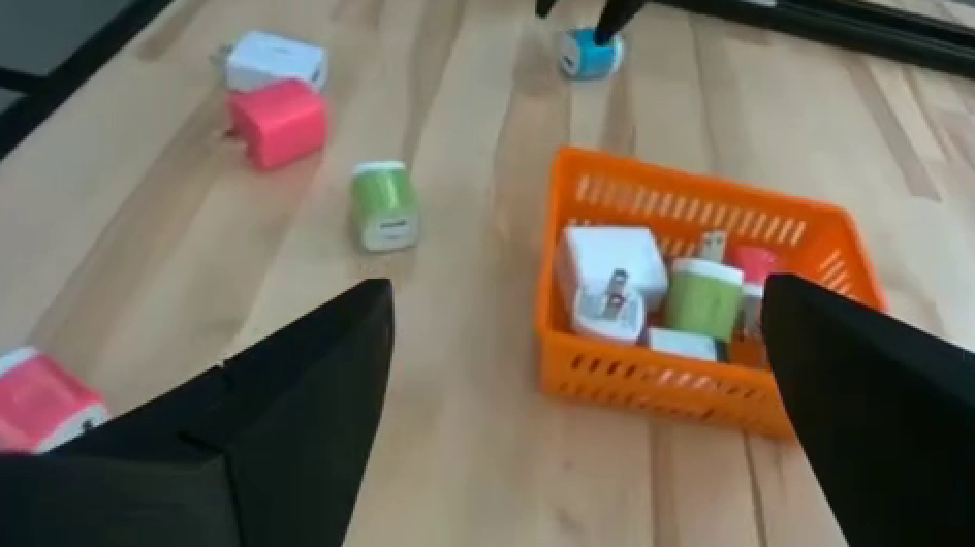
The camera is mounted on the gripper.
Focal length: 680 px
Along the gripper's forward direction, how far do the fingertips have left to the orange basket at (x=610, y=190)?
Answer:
21.9 centimetres
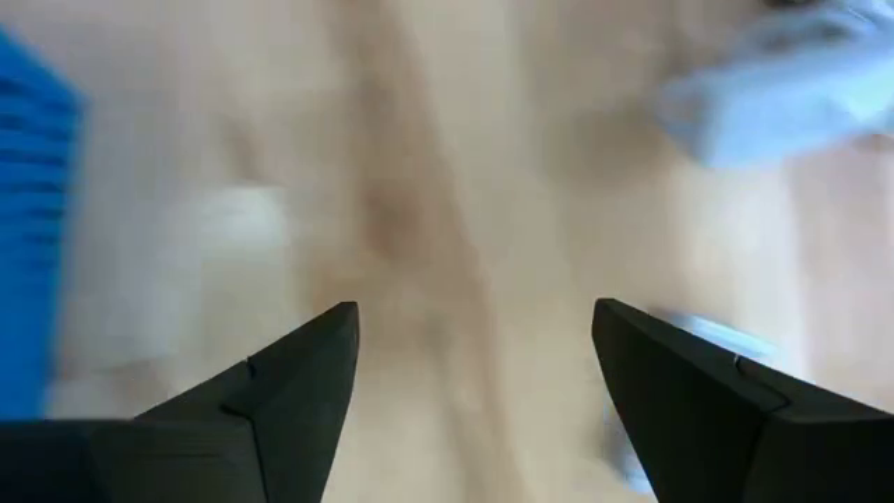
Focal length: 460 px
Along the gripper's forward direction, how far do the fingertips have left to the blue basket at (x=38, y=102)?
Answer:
2.8 centimetres
